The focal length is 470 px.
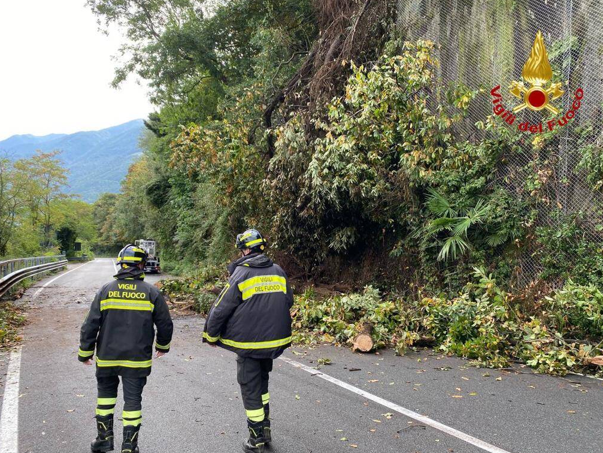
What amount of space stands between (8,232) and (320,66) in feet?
113

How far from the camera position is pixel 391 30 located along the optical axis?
1112 centimetres

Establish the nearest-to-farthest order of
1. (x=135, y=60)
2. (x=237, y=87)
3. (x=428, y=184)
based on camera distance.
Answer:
(x=428, y=184) < (x=237, y=87) < (x=135, y=60)

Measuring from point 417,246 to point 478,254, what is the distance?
153 centimetres

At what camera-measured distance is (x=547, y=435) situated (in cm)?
411

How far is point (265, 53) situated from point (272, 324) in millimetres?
12199

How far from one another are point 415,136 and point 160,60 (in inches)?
570

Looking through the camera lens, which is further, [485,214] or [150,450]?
[485,214]

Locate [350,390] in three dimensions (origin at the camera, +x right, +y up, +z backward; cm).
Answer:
(57, -191, -545)

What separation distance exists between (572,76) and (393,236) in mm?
4799

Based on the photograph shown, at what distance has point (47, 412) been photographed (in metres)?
4.75

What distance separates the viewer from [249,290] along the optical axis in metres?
3.98

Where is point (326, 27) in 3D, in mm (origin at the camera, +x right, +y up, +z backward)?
(689, 5456, -12843)

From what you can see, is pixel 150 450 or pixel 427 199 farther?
pixel 427 199

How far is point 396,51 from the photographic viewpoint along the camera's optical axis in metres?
10.9

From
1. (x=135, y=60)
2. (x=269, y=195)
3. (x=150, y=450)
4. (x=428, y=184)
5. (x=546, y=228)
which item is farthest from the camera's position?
(x=135, y=60)

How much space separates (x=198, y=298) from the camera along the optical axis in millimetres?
11861

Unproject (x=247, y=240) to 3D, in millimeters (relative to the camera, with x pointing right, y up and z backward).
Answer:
(-478, -125, -4148)

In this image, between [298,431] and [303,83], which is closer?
[298,431]

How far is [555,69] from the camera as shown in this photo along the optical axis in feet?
26.4

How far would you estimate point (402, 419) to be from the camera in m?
4.51

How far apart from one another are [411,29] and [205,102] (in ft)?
43.0

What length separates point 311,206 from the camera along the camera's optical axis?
10.8 m
